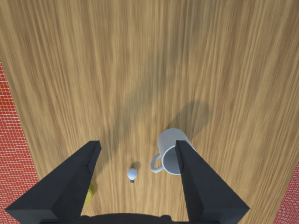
how far is the bulb located at (132, 174) from the mug located at (170, 157) in real life
(Unit: centimeters)
Answer: 11.0 cm or so.
distance from pixel (223, 69) to pixel (229, 166) (centimeters)?
Answer: The distance is about 28.3 cm.
checking depth order, pixel (176, 198) or the bulb located at (132, 174) nearer the camera?
Answer: the bulb located at (132, 174)
Report the depth value at pixel (220, 61). (Unit: centimeters)
Answer: Pixel (220, 61) sits about 30.0 cm away.
Depth estimate for the mug located at (170, 157), please. (Unit: centimeters)
Answer: Roughly 35.0 cm from the viewpoint.
Looking at this photo, what's the depth of pixel (201, 1) (centimeters)?
Answer: Approximately 26.3 cm.
